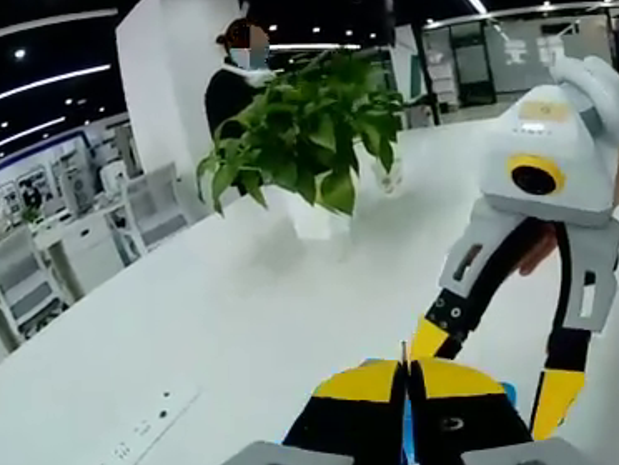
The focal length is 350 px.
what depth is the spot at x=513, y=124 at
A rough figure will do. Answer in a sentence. The distance between the lens and the spot at x=513, y=124 is 13 cm.
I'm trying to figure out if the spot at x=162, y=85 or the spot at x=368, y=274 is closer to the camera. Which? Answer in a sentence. The spot at x=162, y=85 and the spot at x=368, y=274 differ in depth, and the closer of them is the spot at x=368, y=274.
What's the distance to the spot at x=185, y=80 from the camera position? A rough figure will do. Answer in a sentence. The camera's distance to the spot at x=185, y=80 comes out to 290 cm.
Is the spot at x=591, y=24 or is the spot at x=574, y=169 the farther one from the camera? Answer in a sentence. Between the spot at x=591, y=24 and the spot at x=574, y=169, the greater distance from the camera belongs to the spot at x=591, y=24.
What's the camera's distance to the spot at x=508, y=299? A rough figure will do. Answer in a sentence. The camera sees the spot at x=508, y=299 at a depth of 35 cm.
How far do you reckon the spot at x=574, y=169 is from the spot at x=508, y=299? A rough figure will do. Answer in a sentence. Between the spot at x=574, y=169 and the spot at x=508, y=299, the distance is 27 cm.
